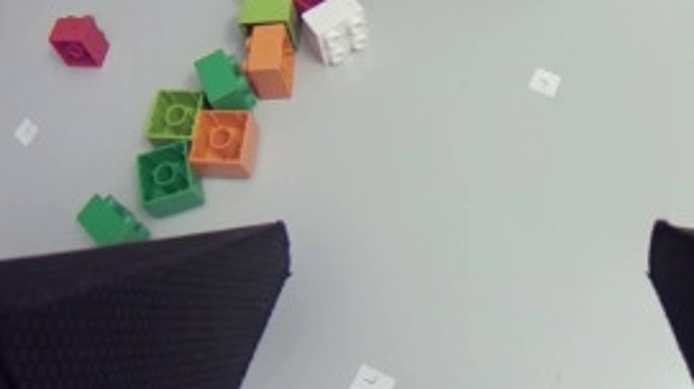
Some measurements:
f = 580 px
[INFO] the spot at pixel (211,226) depth estimate: 0.320 m
[INFO] deeper of the spot at pixel (318,310) and the spot at pixel (26,208): the spot at pixel (26,208)
[INFO] the spot at pixel (621,80) depth (from camera): 0.315 m
[INFO] the spot at pixel (103,216)–the spot at pixel (621,80) distance: 0.306 m
[INFO] the spot at pixel (323,213) z distance from camera: 0.313 m
